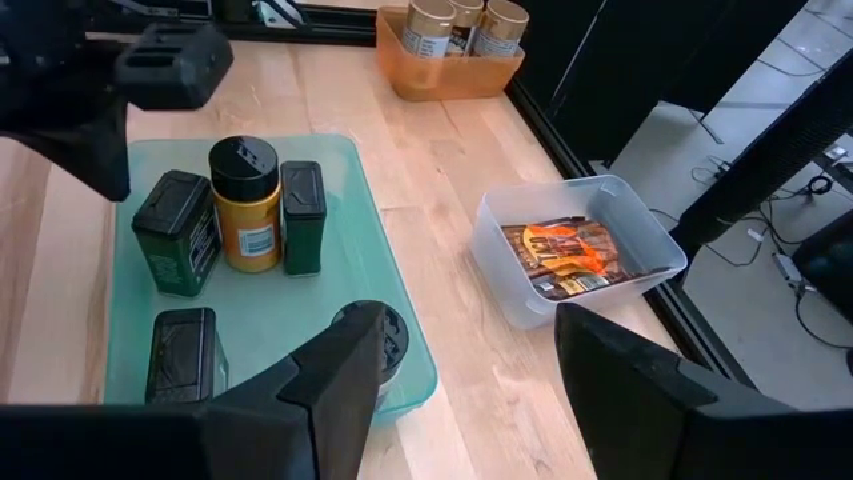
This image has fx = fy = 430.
<question>Across and up/down, how far is the tray at pixel x=268, y=320 from where the TCP is pointing in cm? Return JSON. Use signs: + is right and up.</question>
<answer>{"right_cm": -13.9, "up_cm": -12.3}</answer>
<question>Across and up/down, how far is the black lid at pixel x=241, y=159 from where the TCP is pointing in cm? Return JSON. Use signs: + is right and up.</question>
<answer>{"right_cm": -13.8, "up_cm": 0.6}</answer>
<question>Robot self-check: advance 31 cm in gripper direction; still short of the black lid at pixel x=241, y=159? Return JSON.</question>
<answer>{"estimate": false}</answer>
<question>Is the tray at pixel x=268, y=320 beyond where the jaws end up after a 10 cm advance along their pointing direction? Return JSON.</question>
<answer>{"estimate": true}</answer>
